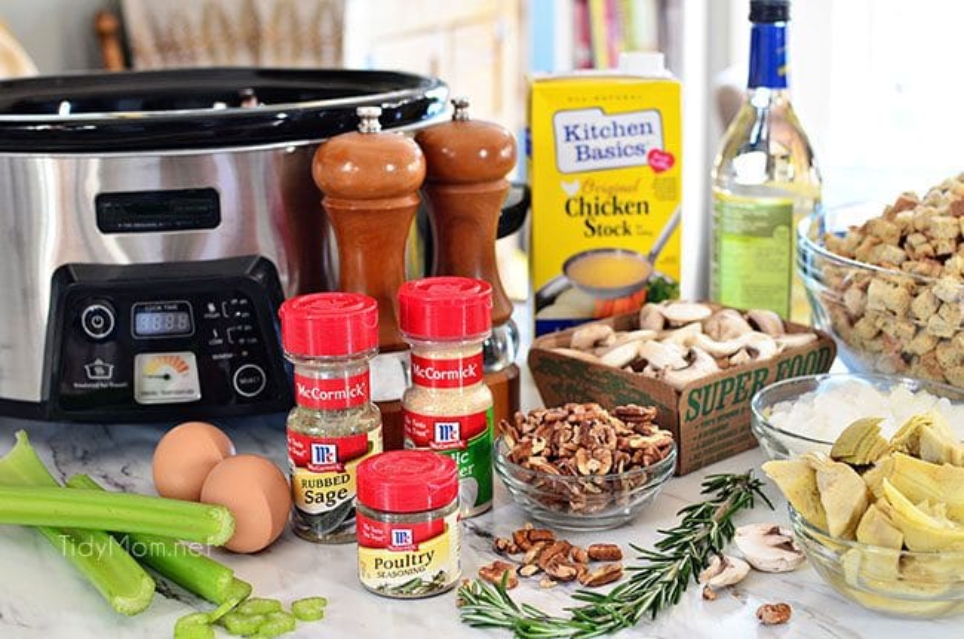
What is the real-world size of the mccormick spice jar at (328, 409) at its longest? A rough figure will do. 0.12 m.
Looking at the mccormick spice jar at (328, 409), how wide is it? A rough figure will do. 0.04 m.
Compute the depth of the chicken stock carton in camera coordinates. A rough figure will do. 1.22 m.
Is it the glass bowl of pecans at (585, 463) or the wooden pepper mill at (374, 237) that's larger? The wooden pepper mill.
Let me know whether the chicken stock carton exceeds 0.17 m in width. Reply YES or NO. NO.
